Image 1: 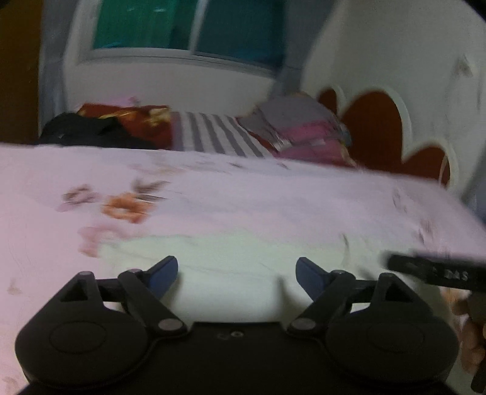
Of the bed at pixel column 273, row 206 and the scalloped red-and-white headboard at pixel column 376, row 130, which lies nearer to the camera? bed
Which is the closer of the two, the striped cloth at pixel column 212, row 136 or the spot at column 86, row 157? spot at column 86, row 157
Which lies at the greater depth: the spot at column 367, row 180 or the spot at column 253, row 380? spot at column 367, row 180
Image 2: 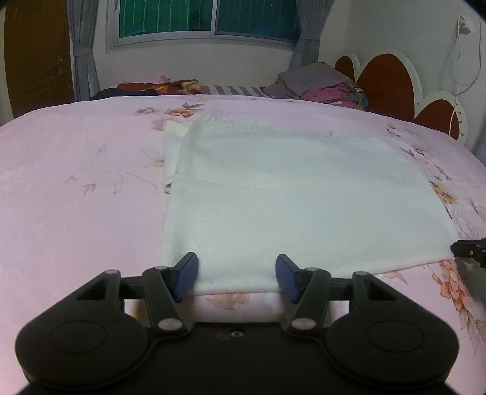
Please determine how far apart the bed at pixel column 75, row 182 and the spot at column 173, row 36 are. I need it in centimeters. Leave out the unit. 181.7
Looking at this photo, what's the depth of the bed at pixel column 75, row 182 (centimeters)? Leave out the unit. 20.1
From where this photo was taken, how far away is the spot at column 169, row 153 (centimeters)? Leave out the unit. 25.6
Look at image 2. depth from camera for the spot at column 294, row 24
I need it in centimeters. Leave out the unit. 144.5
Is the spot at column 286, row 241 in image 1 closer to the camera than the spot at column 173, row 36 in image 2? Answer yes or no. yes
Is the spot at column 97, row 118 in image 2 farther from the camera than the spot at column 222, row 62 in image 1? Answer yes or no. no
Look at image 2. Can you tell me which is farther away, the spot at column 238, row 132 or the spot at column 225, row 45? spot at column 225, row 45
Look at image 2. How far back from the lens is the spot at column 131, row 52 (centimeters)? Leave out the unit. 134.8
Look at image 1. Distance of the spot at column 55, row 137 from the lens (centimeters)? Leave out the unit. 62.9
